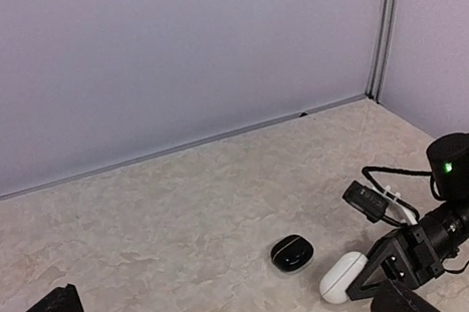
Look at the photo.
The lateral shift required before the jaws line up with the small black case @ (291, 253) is 3.5 in to the right.
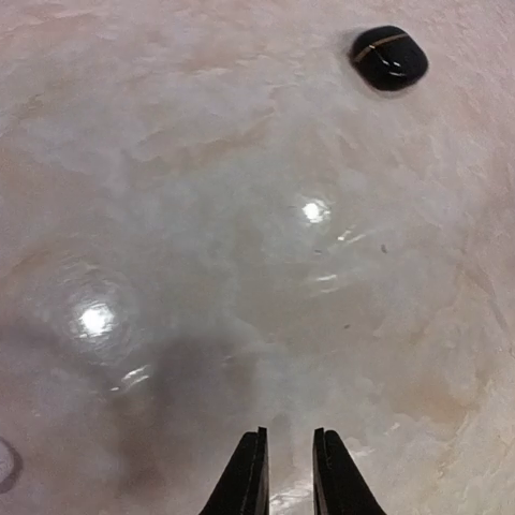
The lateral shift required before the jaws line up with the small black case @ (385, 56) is 2.4 in to the right.
